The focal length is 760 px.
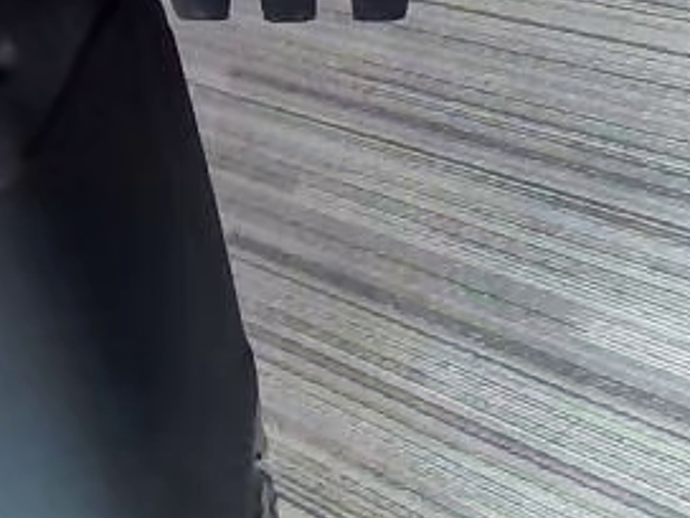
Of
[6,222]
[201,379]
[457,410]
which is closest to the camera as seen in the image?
[6,222]

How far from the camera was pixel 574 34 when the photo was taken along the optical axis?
561 mm

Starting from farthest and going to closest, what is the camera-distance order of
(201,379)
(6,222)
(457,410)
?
(457,410)
(201,379)
(6,222)

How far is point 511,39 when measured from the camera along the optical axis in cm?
57.8

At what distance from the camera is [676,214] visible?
54.9 cm

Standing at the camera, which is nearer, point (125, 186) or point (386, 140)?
point (125, 186)

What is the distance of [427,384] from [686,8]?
337mm

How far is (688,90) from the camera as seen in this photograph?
1.767ft

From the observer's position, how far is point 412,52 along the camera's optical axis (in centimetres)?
60.7

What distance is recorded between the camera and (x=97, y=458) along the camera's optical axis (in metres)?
0.058

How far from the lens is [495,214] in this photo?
593mm

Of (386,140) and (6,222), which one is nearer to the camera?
(6,222)

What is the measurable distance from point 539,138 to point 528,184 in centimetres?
3.5

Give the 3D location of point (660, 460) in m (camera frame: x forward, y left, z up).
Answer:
(0.567, -0.216, -0.135)

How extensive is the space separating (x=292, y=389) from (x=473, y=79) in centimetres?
29.8

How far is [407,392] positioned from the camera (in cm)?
63.0

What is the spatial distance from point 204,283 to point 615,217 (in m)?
0.536

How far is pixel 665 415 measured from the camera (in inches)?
22.15

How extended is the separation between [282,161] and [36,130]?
2.016 feet

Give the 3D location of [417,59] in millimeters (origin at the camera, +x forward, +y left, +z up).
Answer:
(606, -59, 161)

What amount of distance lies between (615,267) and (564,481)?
0.519 feet

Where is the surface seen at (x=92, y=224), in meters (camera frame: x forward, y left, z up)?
(0.054, 0.018, 0.002)
